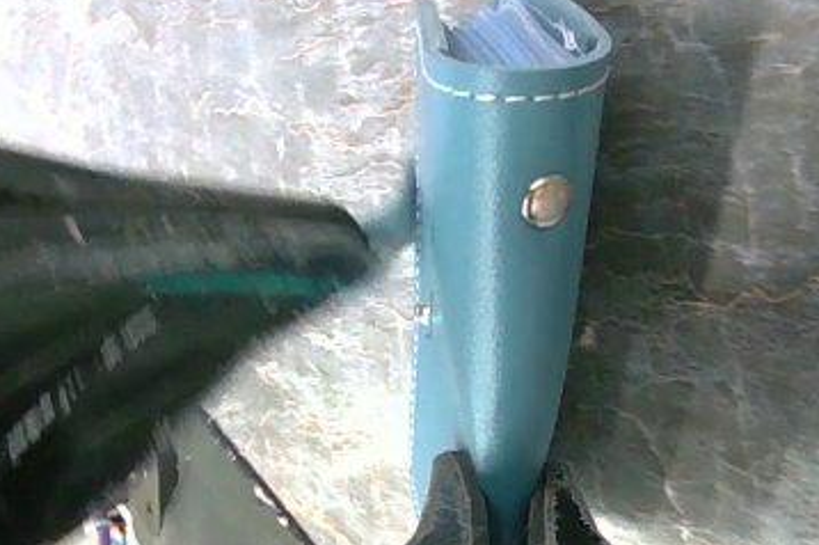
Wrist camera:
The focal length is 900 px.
distance, fingertips to the card holder at (513,79) (cm) ... 7.2
